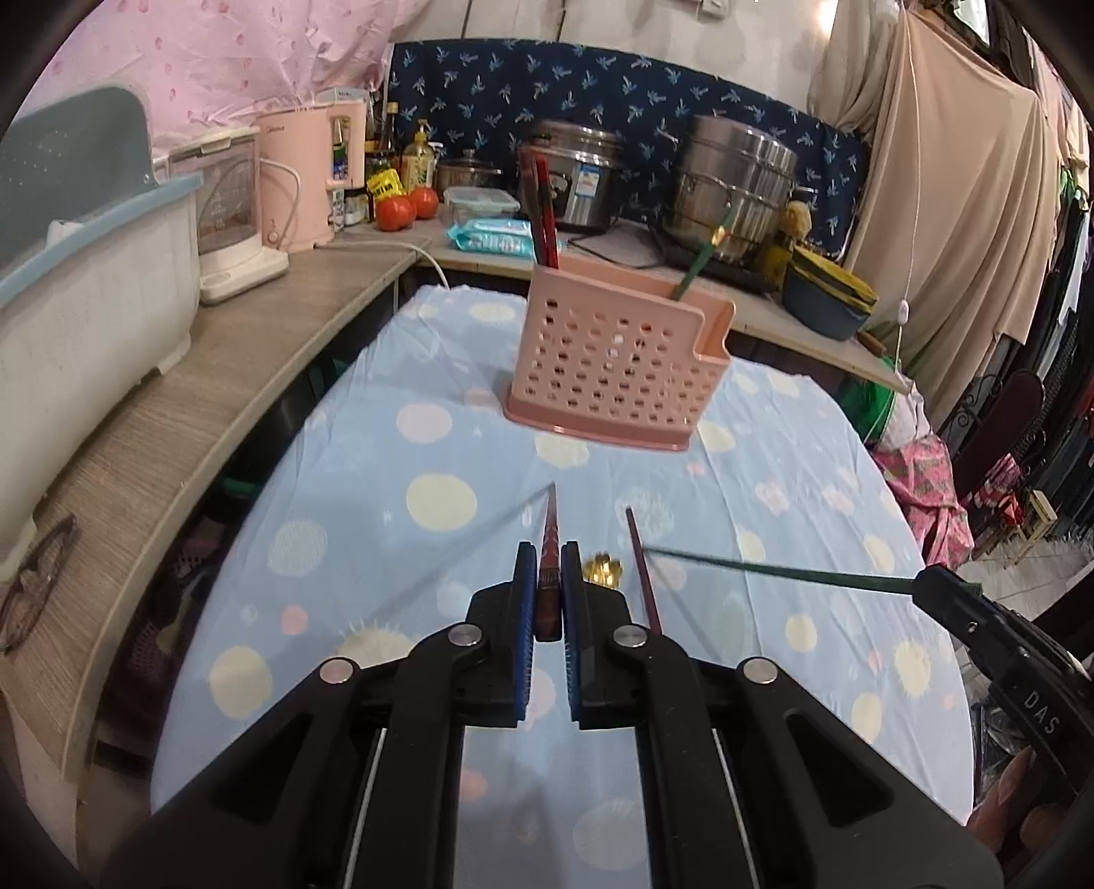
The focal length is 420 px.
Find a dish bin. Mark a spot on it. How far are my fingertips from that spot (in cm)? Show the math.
Where the fingertips would meet: at (547, 553), depth ≈ 13.1 cm
Dish bin: at (617, 362), depth ≈ 33.7 cm
Ahead = object depth - fingertip depth = 33.7 - 13.1 = 20.6 cm
Right of the fingertips ≈ 5.6 cm
Down from the fingertips ≈ -10.1 cm
Straight-line distance = sqrt(ahead^2 + right^2 + down^2) = sqrt(20.6^2 + 5.6^2 + (-10.1)^2) = 23.6 cm
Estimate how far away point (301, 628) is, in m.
0.206
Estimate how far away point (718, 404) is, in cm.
48.6
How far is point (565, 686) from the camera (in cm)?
22.0
